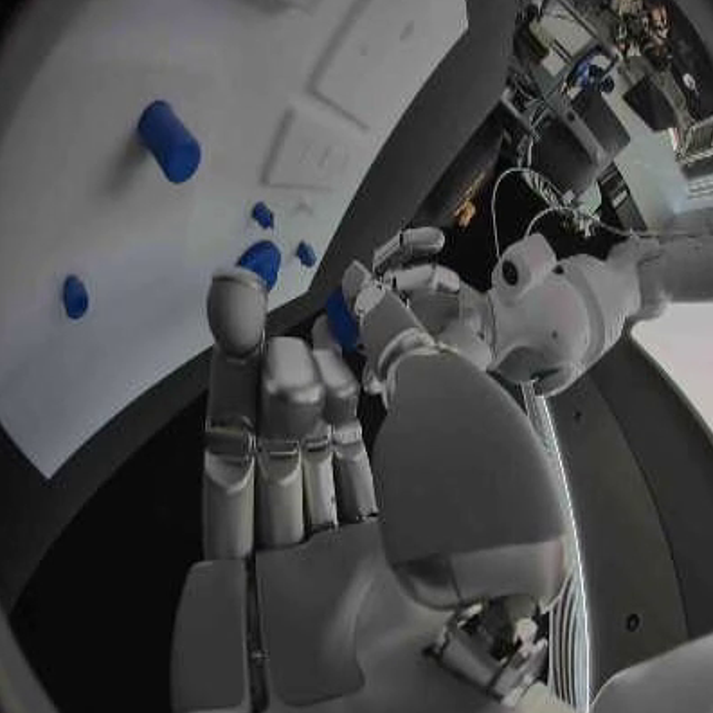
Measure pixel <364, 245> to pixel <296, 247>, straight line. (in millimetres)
260 millimetres.
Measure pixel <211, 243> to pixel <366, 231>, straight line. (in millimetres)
346 millimetres.
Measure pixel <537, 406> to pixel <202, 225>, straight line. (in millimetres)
2648 millimetres.
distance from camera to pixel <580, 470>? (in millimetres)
1175 millimetres.
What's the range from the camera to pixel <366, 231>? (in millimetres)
458 millimetres.
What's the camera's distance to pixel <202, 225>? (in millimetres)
144 millimetres.
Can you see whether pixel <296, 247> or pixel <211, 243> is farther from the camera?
Pixel <296, 247>.
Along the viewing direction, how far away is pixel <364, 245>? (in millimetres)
507 millimetres.
